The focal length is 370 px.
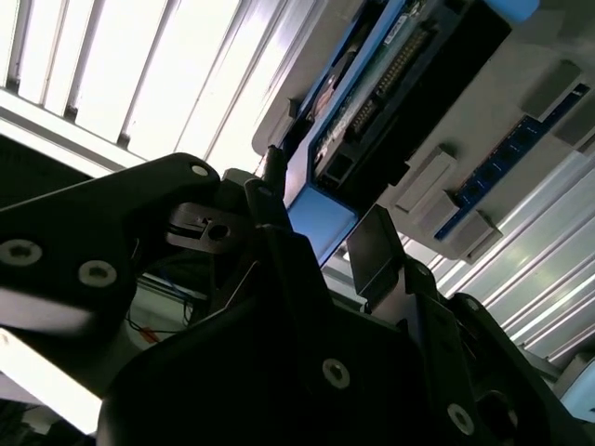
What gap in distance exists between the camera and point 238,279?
3.75 inches

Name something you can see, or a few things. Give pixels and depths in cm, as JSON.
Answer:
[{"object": "disk", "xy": [390, 69], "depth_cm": 10.7}]

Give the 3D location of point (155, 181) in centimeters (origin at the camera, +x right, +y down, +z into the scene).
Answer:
(-3.6, -1.0, 9.3)

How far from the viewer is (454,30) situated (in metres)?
0.098

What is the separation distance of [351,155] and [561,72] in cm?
20.4

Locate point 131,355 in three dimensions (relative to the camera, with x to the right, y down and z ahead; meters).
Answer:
(-0.030, 0.024, 0.066)

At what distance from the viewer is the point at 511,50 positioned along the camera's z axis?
0.235m

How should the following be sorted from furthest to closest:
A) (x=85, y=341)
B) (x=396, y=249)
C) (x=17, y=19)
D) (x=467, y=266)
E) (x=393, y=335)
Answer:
(x=467, y=266)
(x=17, y=19)
(x=396, y=249)
(x=393, y=335)
(x=85, y=341)

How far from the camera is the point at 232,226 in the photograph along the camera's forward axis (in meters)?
0.104

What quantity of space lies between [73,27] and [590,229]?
0.424 metres

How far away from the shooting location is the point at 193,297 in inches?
46.26

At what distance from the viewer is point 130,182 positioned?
89 millimetres

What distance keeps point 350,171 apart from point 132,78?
20.3 centimetres

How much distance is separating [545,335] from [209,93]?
40.4cm

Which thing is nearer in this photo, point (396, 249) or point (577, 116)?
point (396, 249)

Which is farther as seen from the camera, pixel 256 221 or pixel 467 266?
pixel 467 266

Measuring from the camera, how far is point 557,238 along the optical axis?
317 mm

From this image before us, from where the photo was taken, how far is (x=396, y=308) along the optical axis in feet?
0.340
